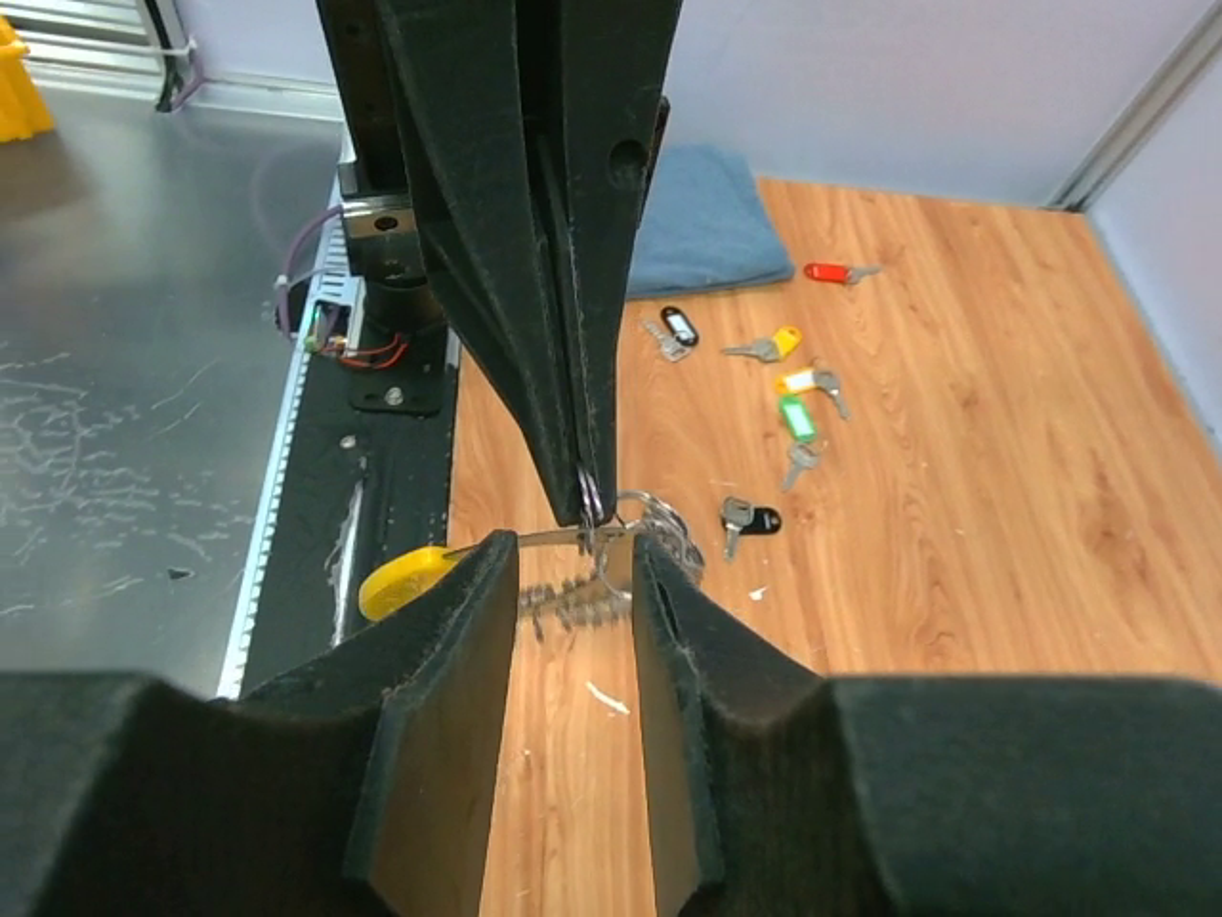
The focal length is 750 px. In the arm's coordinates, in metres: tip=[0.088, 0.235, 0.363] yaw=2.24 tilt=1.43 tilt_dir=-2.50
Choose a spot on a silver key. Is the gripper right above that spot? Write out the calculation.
Silver key: at (736, 511)
Spot straight below the gripper: (489, 795)
Gap right in the image ≈ 0.172 m
Gap up in the image ≈ 0.207 m
Image right, in the arm's axes = (cos(yaw), sin(yaw)) = (cos(2.24), sin(2.24)) = (-0.620, 0.784)
Image up, in the arm's axes = (-sin(yaw), cos(yaw)) = (-0.784, -0.620)
Move = gap right * image right + gap up * image up = 0.172 * (-0.620, 0.784) + 0.207 * (-0.784, -0.620) = (-0.269, 0.007) m
Goal = tip + move = (0.088, 0.235) + (-0.269, 0.007) = (-0.181, 0.242) m
Distance to move = sqrt((-0.269)^2 + 0.007^2) = 0.269 m
Lined up (within 0.02 m)? 0.269 >= 0.02, so no
